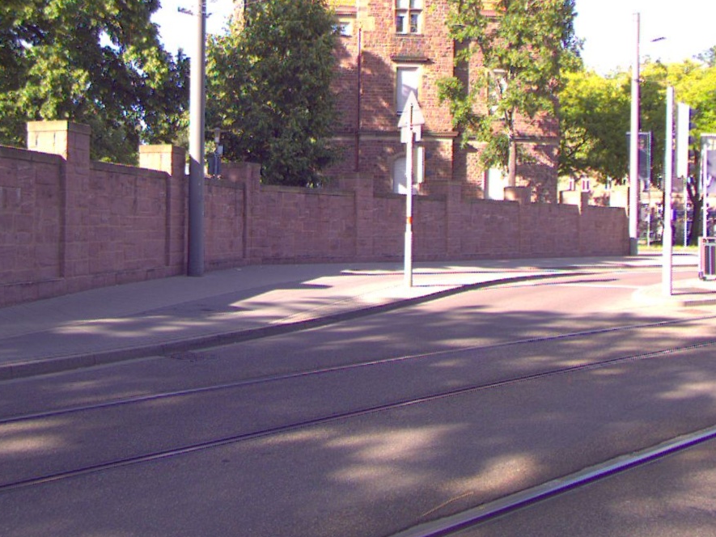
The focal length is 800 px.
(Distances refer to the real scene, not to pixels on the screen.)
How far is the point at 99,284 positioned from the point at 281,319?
3.67m

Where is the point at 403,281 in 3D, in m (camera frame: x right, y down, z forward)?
(0.89, 0.25, 17.38)

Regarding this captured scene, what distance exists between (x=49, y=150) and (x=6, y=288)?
2.35 m

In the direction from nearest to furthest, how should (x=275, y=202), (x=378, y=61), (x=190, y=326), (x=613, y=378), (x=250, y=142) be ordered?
(x=613, y=378) < (x=190, y=326) < (x=275, y=202) < (x=250, y=142) < (x=378, y=61)

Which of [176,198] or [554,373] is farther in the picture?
[176,198]

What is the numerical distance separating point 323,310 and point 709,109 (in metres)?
54.3

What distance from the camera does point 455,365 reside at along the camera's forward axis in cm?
875

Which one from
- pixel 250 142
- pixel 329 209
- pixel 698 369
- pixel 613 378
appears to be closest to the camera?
pixel 613 378

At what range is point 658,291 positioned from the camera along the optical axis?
54.6 feet

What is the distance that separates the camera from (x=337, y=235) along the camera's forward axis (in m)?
24.3

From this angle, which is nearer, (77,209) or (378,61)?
(77,209)

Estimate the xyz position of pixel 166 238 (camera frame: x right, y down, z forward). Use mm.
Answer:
(-3979, -581, 16205)

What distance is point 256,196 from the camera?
21.5m

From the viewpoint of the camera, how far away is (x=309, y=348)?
9.32m

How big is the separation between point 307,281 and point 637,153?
35082 millimetres

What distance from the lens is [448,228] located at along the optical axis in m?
28.7

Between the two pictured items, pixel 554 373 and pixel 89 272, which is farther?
pixel 89 272

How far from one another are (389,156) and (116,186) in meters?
31.2

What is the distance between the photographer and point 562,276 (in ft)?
70.0

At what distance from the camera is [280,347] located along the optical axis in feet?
30.3

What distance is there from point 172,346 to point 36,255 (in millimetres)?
3938

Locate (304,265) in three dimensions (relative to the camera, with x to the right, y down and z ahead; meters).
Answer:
(-1.35, -0.06, 19.84)

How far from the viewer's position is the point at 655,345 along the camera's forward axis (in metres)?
10.7
